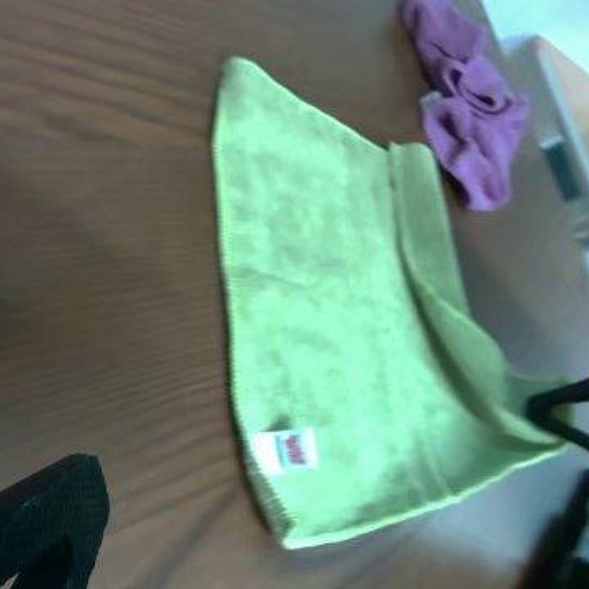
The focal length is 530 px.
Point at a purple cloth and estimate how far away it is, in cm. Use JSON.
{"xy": [473, 121], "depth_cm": 58.0}
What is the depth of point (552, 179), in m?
0.887
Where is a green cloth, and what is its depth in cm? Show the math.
Position in the image: (367, 362)
Edges: (287, 91), (429, 509)
Apparent span = √((429 − 287)² + (509 − 91)²) = 441 px
Real span ≈ 31.0 cm
Distance from the camera = focal length × real span ÷ apparent span = 530 × 31.0 ÷ 441 = 37.3 cm
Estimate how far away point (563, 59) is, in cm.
134.0
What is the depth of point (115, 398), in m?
0.231
